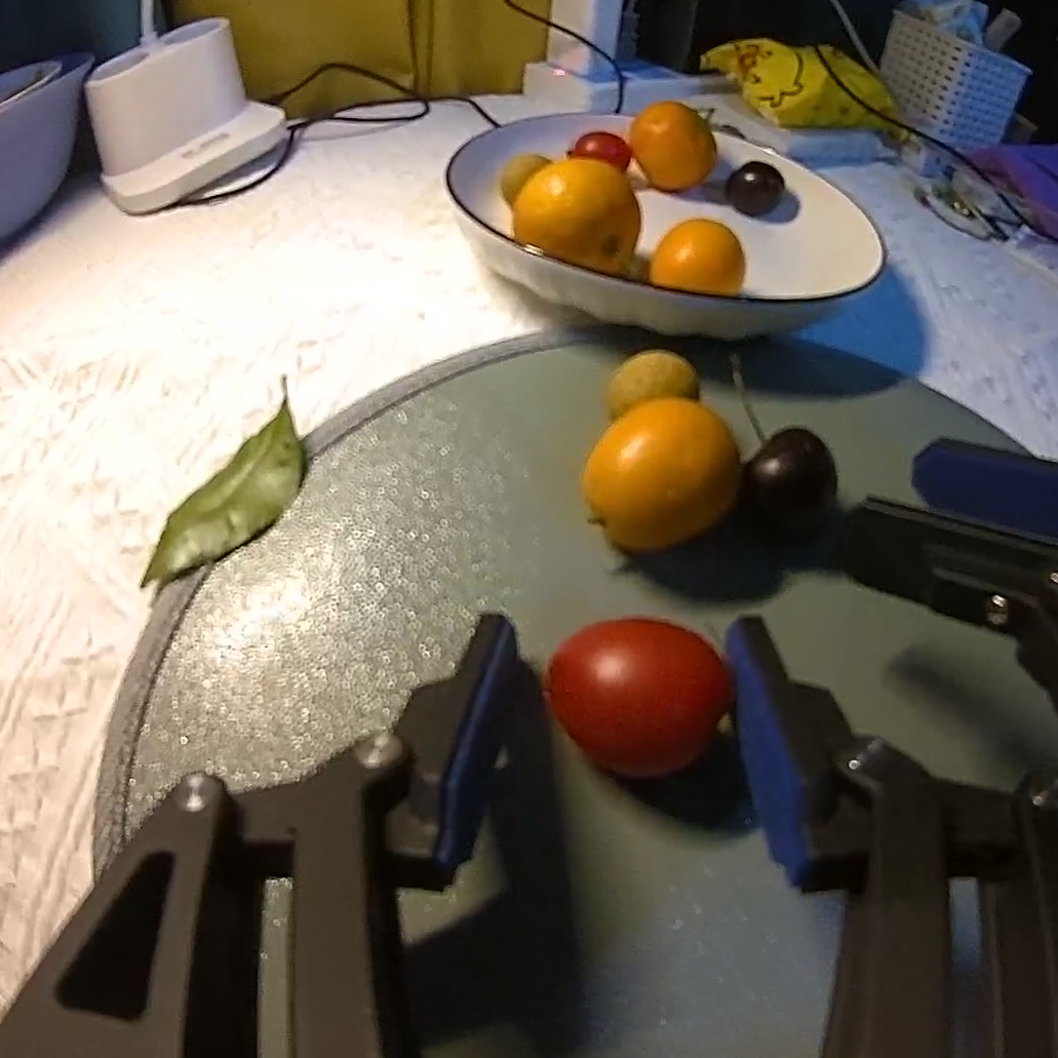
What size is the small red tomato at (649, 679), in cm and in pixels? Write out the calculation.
True size: about 2.9 cm
Edge pixels: (581, 748), (695, 634)
Apparent size = sqrt((695 - 581)^2 + (748 - 634)^2) = 161 px
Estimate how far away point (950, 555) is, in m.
0.10
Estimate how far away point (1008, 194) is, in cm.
35.2
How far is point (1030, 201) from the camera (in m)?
0.34
